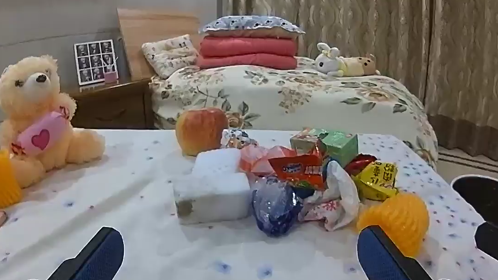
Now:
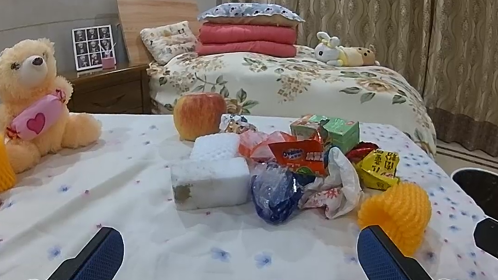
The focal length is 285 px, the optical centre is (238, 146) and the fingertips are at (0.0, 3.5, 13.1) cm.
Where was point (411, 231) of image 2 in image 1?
[409, 240]
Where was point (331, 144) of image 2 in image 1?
[329, 158]
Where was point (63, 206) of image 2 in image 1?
[69, 220]
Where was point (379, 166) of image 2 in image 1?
[378, 178]
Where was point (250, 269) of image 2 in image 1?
out of view
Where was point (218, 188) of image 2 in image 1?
[220, 202]
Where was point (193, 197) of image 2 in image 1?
[195, 211]
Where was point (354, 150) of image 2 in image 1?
[353, 163]
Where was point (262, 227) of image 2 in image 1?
[263, 240]
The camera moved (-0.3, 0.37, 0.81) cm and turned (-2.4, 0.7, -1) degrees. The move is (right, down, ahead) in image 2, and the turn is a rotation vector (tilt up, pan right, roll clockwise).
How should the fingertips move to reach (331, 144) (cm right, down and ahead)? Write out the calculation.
In image 1: (329, 158)
Lens distortion: small
With the camera's turn undone = (329, 158) rotated by (2.4, -0.7, 1) degrees = (325, 148)
Disparity in x = 325 - 331 = -6 px, too small to triangulate
Depth ≈ 29.4 cm
Right of the camera ≈ 9.9 cm
Down from the camera ≈ -0.2 cm
Offset = (right, down, depth) - fingertips = (9.9, -0.2, 29.4) - (0.0, 3.5, 13.1) = (9.9, -3.7, 16.3) cm
Is that point where the fingertips would close? no
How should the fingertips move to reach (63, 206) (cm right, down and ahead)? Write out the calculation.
In image 1: (69, 220)
Lens distortion: too large to triangulate
Depth ≈ 27.7 cm
Right of the camera ≈ -20.1 cm
Down from the camera ≈ 6.8 cm
Offset = (right, down, depth) - fingertips = (-20.1, 6.8, 27.7) - (0.0, 3.5, 13.1) = (-20.1, 3.3, 14.6) cm
Is that point where the fingertips would close? no
